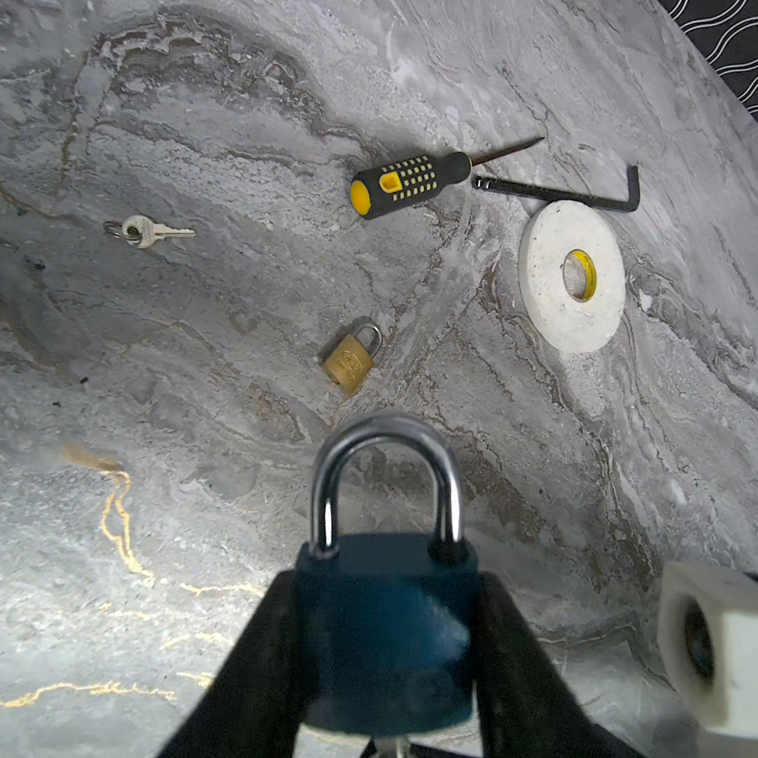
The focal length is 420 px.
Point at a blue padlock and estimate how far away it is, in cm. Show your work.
Location: (385, 590)
Edge pixels: (295, 574), (478, 574)
Apparent size = 478 - 295 = 183 px
Real size: about 3.6 cm
Distance = focal length * real size / apparent size = 420 * 3.6 / 183 = 8.3 cm
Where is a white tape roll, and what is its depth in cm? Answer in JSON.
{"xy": [571, 232], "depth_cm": 34.9}
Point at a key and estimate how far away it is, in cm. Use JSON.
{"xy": [141, 230], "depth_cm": 20.8}
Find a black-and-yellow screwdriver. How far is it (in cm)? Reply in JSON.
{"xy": [385, 187], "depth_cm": 24.5}
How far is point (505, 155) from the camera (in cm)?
32.3
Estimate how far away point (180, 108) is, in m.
0.222
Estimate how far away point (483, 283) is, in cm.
31.3
